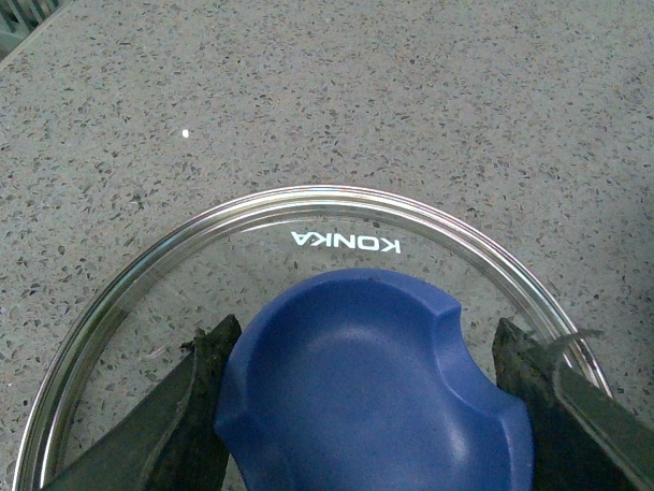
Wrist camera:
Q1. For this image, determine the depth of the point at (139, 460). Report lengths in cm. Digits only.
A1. 5.9

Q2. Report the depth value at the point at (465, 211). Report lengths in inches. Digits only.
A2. 6.6

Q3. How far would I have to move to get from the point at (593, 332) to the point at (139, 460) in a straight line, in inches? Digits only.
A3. 5.8

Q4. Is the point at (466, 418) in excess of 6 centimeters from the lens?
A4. yes

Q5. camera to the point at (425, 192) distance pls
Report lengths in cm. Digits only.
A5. 17.1

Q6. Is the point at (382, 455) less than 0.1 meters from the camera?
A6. yes

